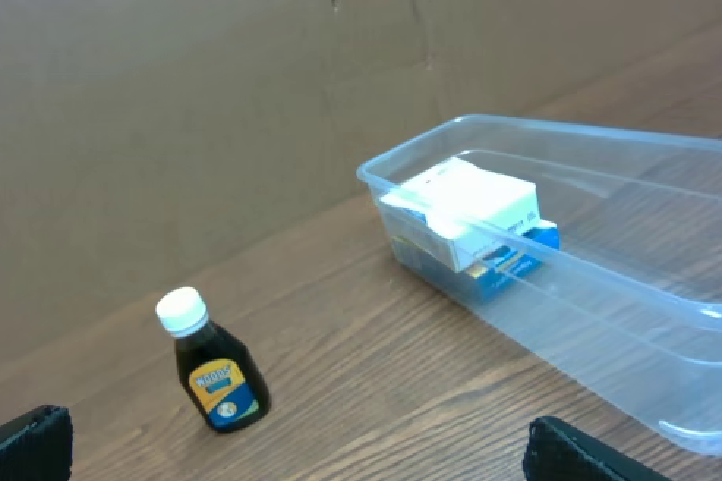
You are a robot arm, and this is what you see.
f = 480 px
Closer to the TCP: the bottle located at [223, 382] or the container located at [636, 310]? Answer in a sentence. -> The container is nearest.
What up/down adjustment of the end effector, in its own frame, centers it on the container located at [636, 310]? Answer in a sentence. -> Go 3.6 cm down.
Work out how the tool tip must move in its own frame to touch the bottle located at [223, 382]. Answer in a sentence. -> Go 5.1 cm left, 14.3 cm down and 18.7 cm forward.
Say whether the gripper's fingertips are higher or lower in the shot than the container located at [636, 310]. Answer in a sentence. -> In the shot, the gripper's fingertips appear lower than the container located at [636, 310].
